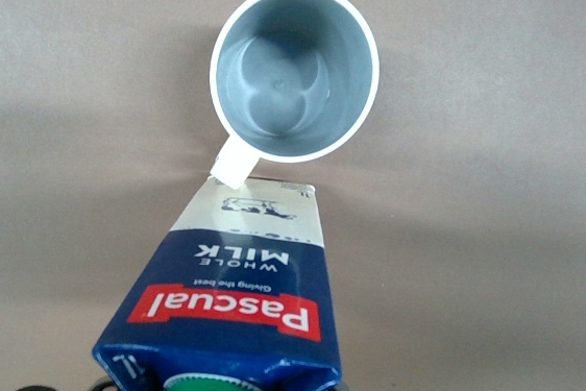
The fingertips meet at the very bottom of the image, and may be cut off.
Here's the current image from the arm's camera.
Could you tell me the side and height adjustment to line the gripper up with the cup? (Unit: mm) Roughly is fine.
38 to the right, 158 up
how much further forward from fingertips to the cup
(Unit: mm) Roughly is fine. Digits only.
127
